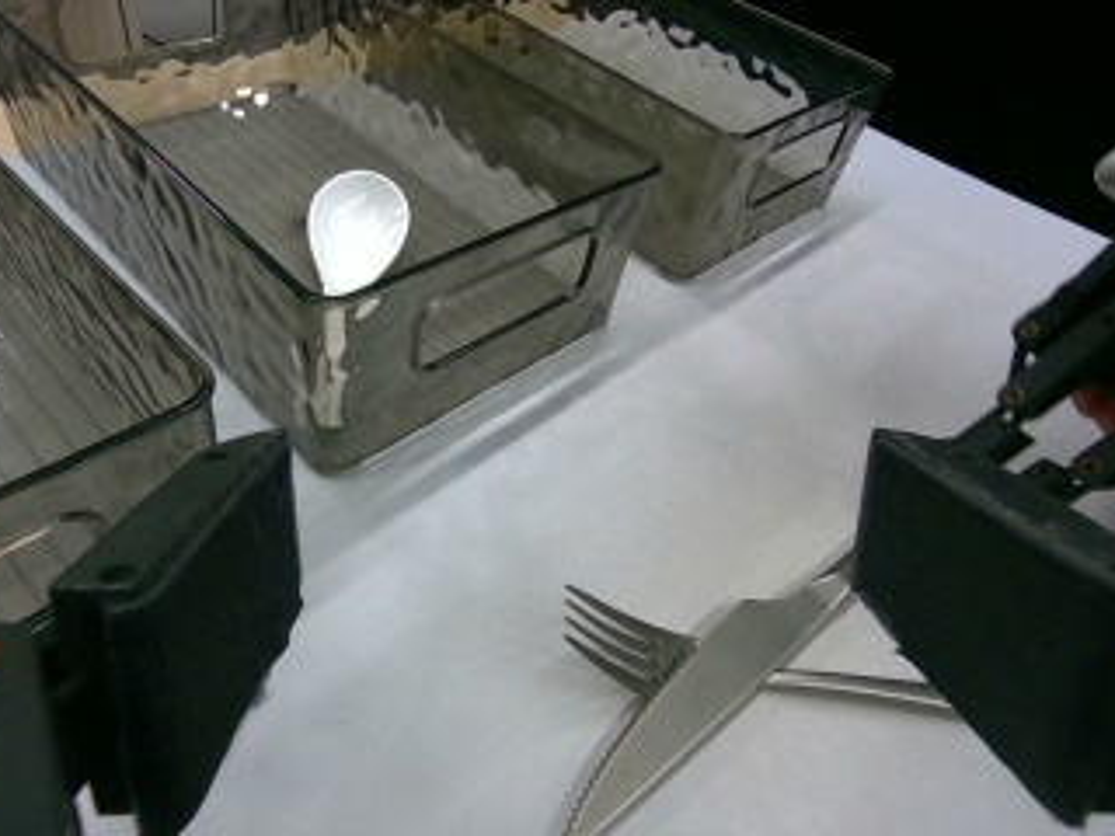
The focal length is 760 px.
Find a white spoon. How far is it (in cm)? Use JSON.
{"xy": [357, 207], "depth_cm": 32.5}
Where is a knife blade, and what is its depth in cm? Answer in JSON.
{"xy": [761, 635], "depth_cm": 23.6}
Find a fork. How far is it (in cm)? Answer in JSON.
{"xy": [625, 646], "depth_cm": 22.6}
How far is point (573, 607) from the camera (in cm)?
23.1
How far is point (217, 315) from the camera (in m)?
0.25
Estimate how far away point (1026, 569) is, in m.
0.07
